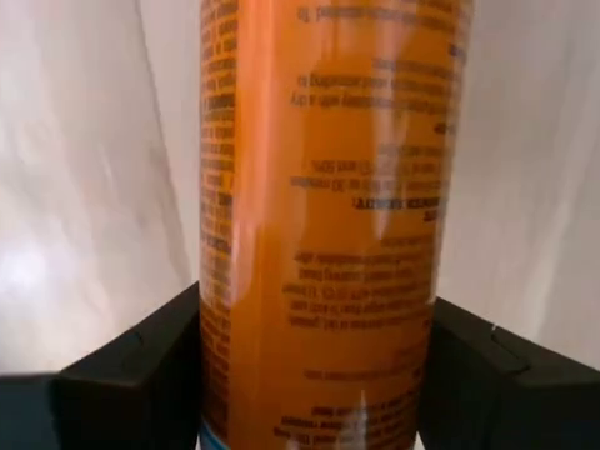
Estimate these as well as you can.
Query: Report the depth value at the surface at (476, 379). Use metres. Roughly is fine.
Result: About 0.07 m.
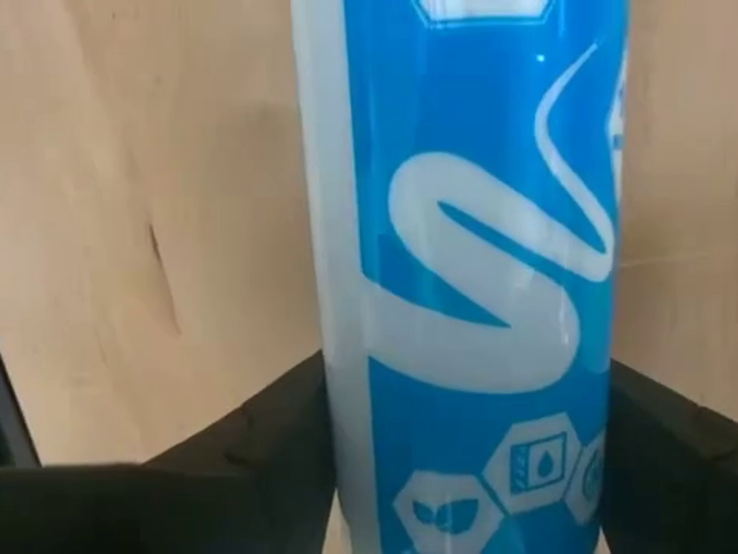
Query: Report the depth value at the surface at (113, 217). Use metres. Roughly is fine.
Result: About 0.12 m.
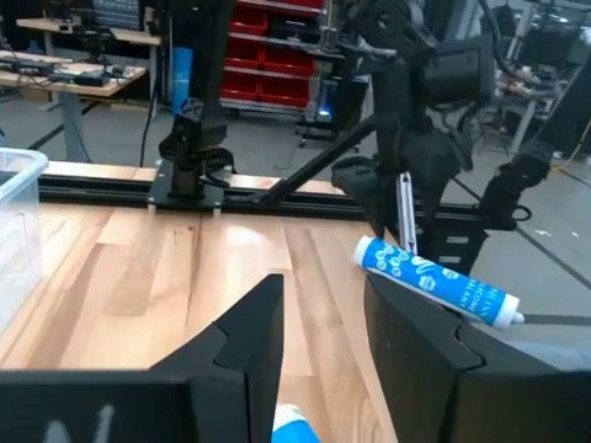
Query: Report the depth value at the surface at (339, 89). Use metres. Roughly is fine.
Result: About 3.89 m.
